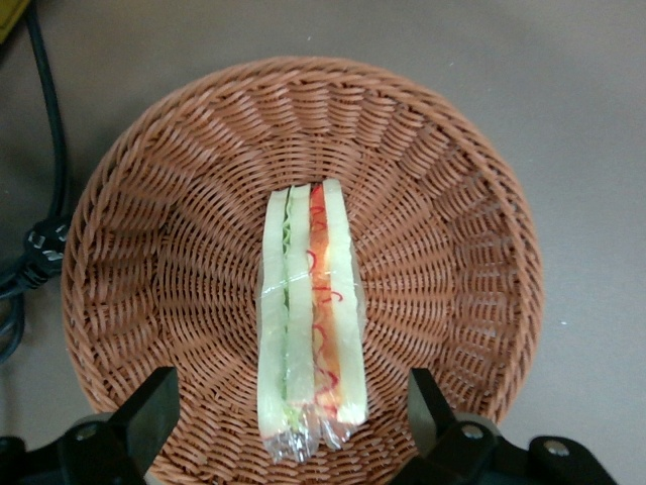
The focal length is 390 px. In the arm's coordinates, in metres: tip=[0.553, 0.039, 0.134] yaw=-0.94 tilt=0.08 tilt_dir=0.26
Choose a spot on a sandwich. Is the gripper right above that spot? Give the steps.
Sandwich: at (308, 323)
Going straight down, the gripper lands at: (297, 360)
Offset right in the picture ≈ 0.005 m
Offset up in the picture ≈ 0.012 m
Picture right, in the arm's axes = (cos(yaw), sin(yaw)) = (cos(-0.94), sin(-0.94)) = (0.590, -0.808)
Picture up, in the arm's axes = (-sin(yaw), cos(yaw)) = (0.808, 0.590)
Move = offset right * picture right + offset up * picture up = 0.005 * (0.590, -0.808) + 0.012 * (0.808, 0.590) = (0.013, 0.003) m
New position = tip + move = (0.553, 0.039) + (0.013, 0.003) = (0.566, 0.042) m
Distance to move = sqrt(0.013^2 + 0.003^2) = 0.013 m
Lined up (within 0.02 m)? 0.013 < 0.02, so yes
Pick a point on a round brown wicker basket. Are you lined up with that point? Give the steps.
Round brown wicker basket: at (454, 202)
Going straight down, the gripper lands at: (297, 360)
Offset right in the picture ≈ 0.103 m
Offset up in the picture ≈ 0.073 m
Picture right, in the arm's axes = (cos(yaw), sin(yaw)) = (cos(-0.94), sin(-0.94)) = (0.590, -0.808)
Picture up, in the arm's axes = (-sin(yaw), cos(yaw)) = (0.808, 0.590)
Move = offset right * picture right + offset up * picture up = 0.103 * (0.590, -0.808) + 0.073 * (0.808, 0.590) = (0.120, -0.040) m
New position = tip + move = (0.553, 0.039) + (0.120, -0.040) = (0.673, -0.001) m
Distance to move = sqrt(0.120^2 + (-0.040)^2) = 0.126 m
Lined up (within 0.02 m)? 0.126 >= 0.02, so no
